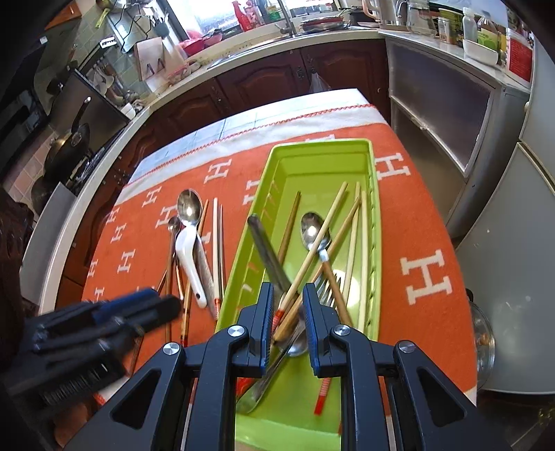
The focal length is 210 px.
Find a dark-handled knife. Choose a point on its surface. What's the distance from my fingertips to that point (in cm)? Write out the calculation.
Where the fingertips would meet: at (288, 297), depth ≈ 12.9 cm
Dark-handled knife: at (267, 256), depth ≈ 18.6 cm
Forward = object depth − fingertip depth = 18.6 − 12.9 = 5.7 cm
Right of the fingertips ≈ -1.8 cm
Down from the fingertips ≈ -2.0 cm
Distance = √(forward² + right² + down²) = √(5.7² + (-1.8)² + (-2.0)²) = 6.3 cm
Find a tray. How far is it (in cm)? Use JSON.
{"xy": [322, 147], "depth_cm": 23.5}
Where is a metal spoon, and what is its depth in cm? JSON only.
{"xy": [314, 230], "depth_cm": 21.0}
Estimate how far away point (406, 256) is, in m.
0.182
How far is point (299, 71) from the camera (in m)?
0.702
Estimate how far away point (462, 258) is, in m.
0.576
